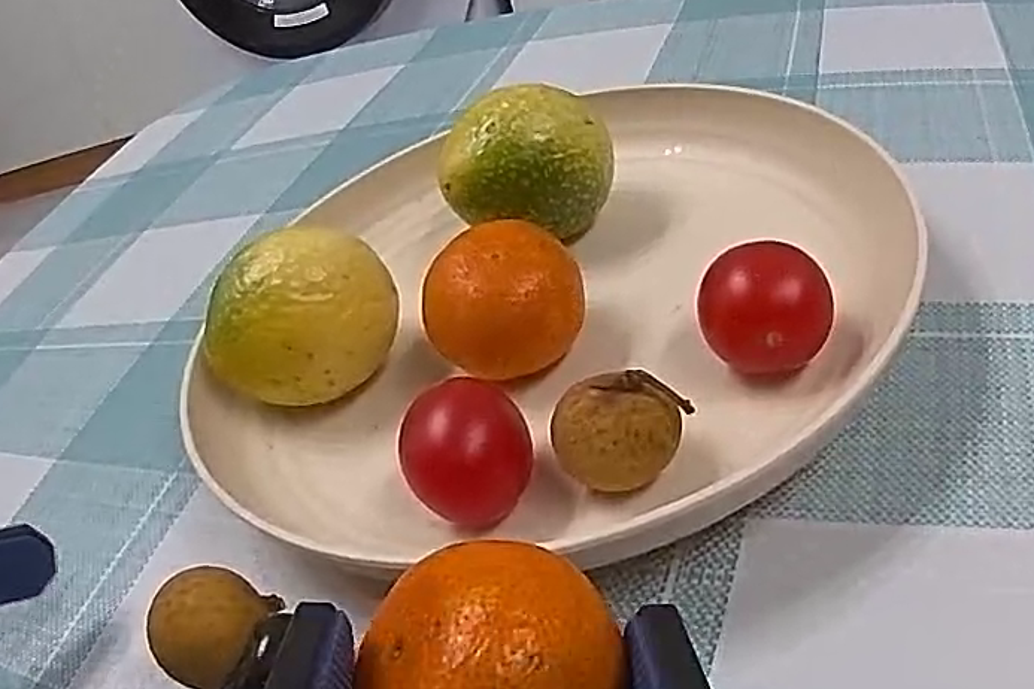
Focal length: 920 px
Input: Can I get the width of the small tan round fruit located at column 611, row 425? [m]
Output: 0.026 m
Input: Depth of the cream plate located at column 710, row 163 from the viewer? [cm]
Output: 27.4 cm
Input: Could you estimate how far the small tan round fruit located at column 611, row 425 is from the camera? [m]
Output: 0.180 m
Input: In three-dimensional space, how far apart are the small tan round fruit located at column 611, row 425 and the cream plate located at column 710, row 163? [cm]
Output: 13.3 cm
